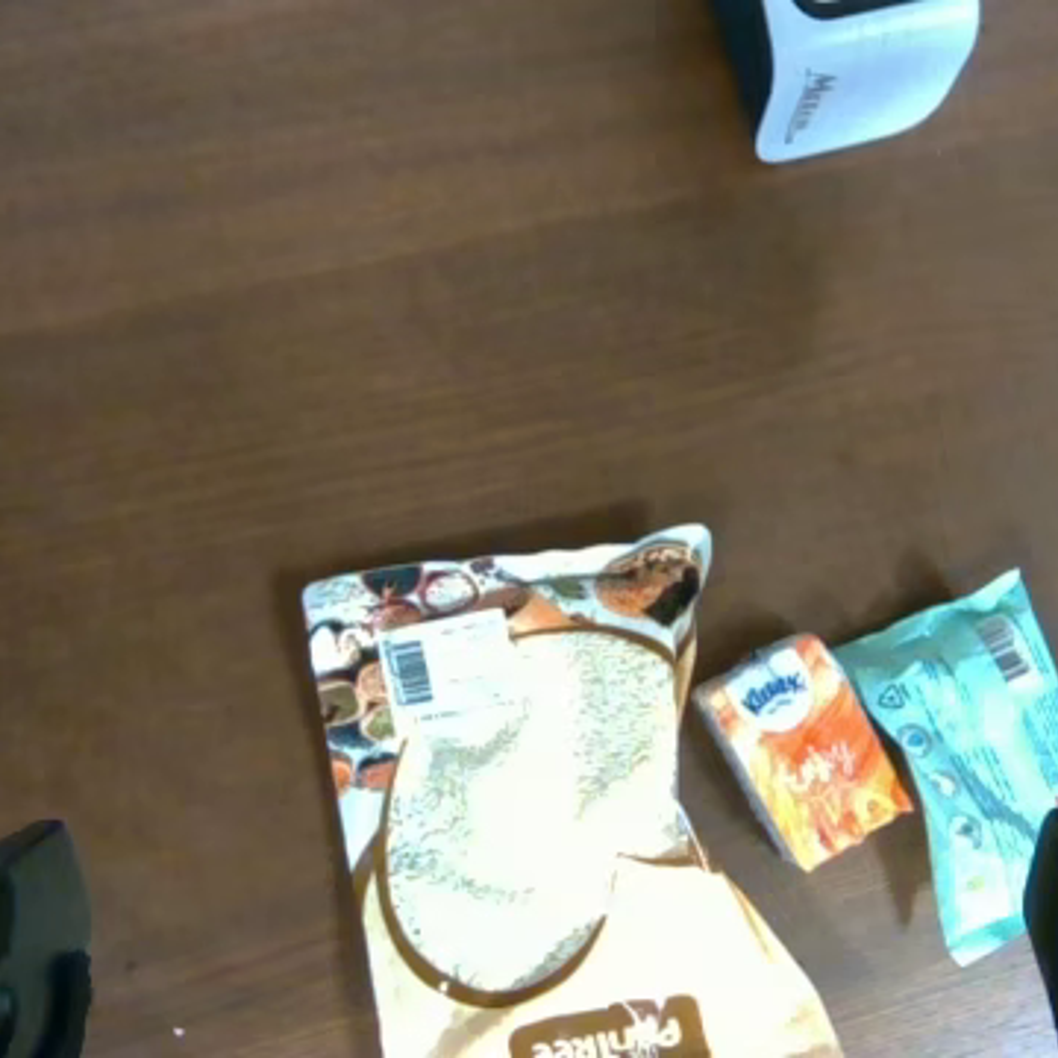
[request] Find the true width of the printed white label at pixel (448, 656). Answer in cm.
[reply] 4.9 cm
